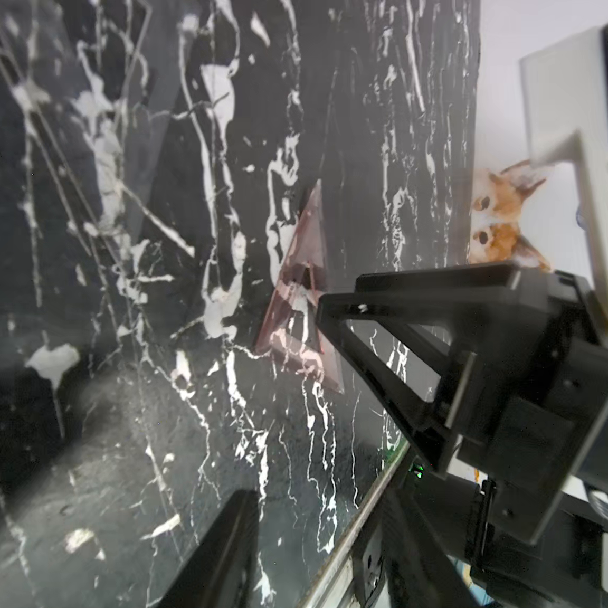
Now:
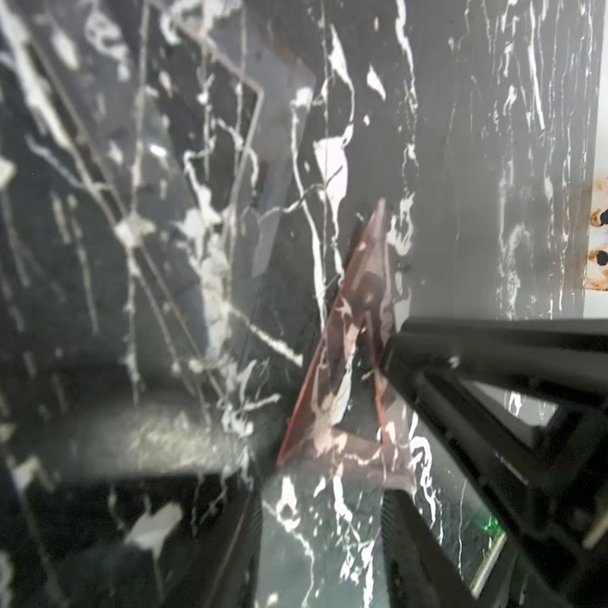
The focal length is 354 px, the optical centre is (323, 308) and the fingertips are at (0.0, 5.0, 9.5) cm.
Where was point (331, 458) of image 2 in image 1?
[221, 344]
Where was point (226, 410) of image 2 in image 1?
[121, 275]
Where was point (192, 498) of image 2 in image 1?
[89, 345]
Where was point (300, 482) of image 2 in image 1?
[194, 359]
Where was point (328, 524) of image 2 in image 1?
[222, 404]
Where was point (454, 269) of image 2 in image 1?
[340, 212]
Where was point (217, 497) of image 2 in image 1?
[113, 351]
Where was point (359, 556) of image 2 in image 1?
[253, 441]
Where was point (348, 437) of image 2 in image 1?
[238, 330]
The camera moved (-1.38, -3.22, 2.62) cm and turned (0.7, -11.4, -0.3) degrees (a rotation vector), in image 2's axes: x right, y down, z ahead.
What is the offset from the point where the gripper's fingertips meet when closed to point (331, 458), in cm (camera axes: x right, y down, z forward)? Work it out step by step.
Same point in image 1: (221, 344)
Lens distortion: small
With the camera's turn undone = (221, 344) rotated by (-0.7, 11.4, 0.3) degrees = (294, 347)
Parallax in y = 347 - 458 = -111 px
Pixels from centre = 347 - 308 = 39 px
Depth = (focal length * move down - pixels from centre * move ahead) / parallax = (354 * (-3.22) - 39 * 2.62) / (-111) = (-1139.88 - 102.18) / (-111) = -1242.06 / (-111) = 11.2 cm
Right of the camera ≈ 0.3 cm
Down from the camera ≈ 4.4 cm
From the fingertips = (right, down, depth) - fingertips = (0.3, 4.4, 11.2) - (0.0, 5.0, 9.5) = (0.3, -0.6, 1.7) cm
Would closing now pinch that exact spot? no
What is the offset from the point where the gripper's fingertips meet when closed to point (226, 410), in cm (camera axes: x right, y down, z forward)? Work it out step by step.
Same point in image 1: (121, 275)
Lens distortion: small
With the camera's turn undone = (121, 275) rotated by (-0.7, 11.4, 0.3) degrees = (206, 281)
Parallax in y = 281 - 410 = -129 px
Pixels from centre = 281 - 308 = -27 px
Depth = (focal length * move down - pixels from centre * move ahead) / parallax = (354 * (-3.22) - (-27) * 2.62) / (-129) = (-1139.88 - (-70.74)) / (-129) = -1069.14 / (-129) = 8.3 cm
Right of the camera ≈ -2.3 cm
Down from the camera ≈ 2.2 cm
From the fingertips = (right, down, depth) - fingertips = (-2.3, 2.2, 8.3) - (0.0, 5.0, 9.5) = (-2.3, -2.8, -1.2) cm
Would closing now pinch that exact spot? no
